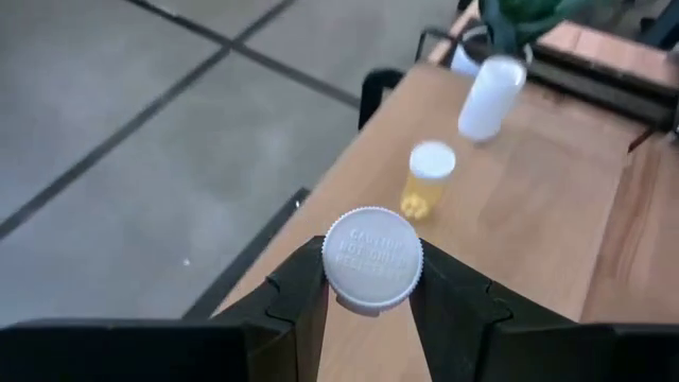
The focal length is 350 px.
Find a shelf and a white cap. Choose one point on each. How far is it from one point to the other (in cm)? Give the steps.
Shelf: pixel (509, 191), depth ≈ 26.2 cm
White cap: pixel (370, 258), depth ≈ 8.8 cm
Gap across the image ≈ 12.2 cm
Depth gap = 26.2 - 8.8 = 17.4 cm
Distance = √(gap across the image² + depth gap²) = √(12.2² + 17.4²) = 21.3 cm
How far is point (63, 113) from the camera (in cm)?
166.4
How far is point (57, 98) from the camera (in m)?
1.72
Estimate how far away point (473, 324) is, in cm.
6.3
